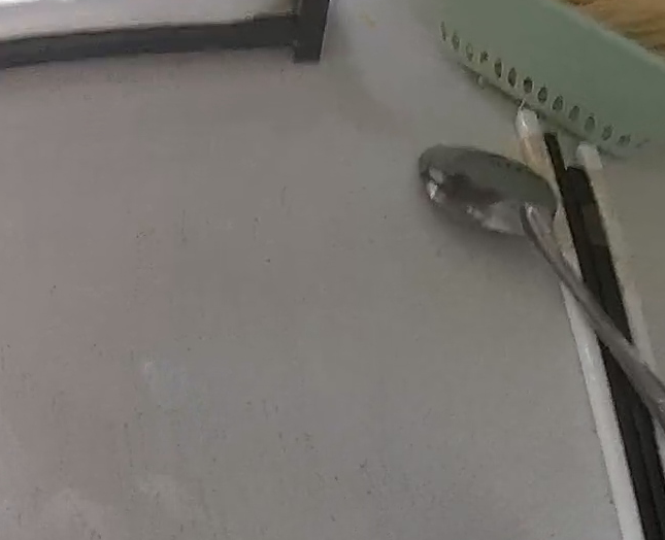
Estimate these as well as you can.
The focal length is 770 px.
**Tell me the distance from the viewpoint to the spot at pixel (x=395, y=190). No need to be exact.**
26 cm

**Does this frame include the green basket?**
Yes

**Depth of the spot at pixel (x=225, y=130) from the viewer? No need to be exact.**
28 cm

